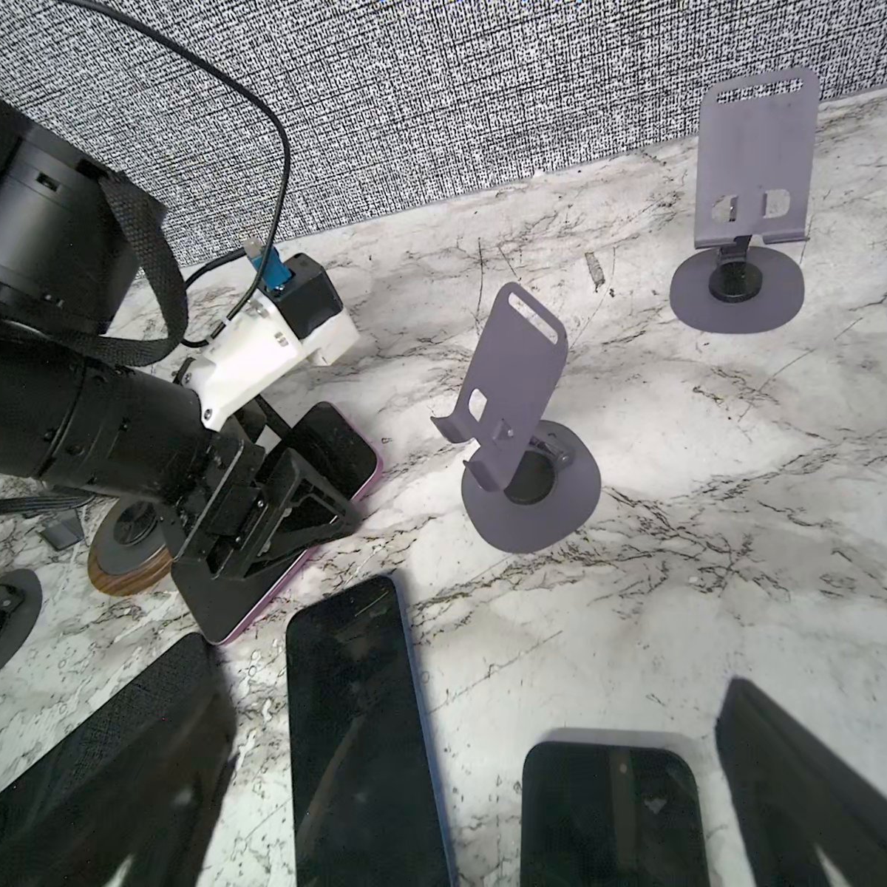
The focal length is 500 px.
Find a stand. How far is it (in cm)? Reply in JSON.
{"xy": [531, 488], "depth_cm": 30.0}
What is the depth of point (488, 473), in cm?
25.4
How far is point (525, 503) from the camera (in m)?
0.301
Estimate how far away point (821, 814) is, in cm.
6.8
